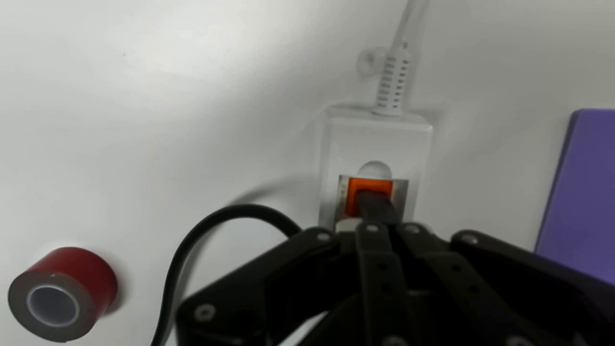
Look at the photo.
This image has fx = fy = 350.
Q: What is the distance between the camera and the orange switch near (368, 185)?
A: About 17.4 centimetres.
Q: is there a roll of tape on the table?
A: yes, there's a roll of tape lying on the table.
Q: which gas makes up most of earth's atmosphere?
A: nitrogen
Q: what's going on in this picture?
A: a dark gripper is reaching onto an orange switch on a white power strip or socket box, with a red roll of tape, a black cable and a purple object nearby on a white surface.
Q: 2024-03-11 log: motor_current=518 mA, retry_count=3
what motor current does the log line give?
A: 518 mA
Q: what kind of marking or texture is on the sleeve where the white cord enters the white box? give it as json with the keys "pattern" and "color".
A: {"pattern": "rows of short slots", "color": "grey"}
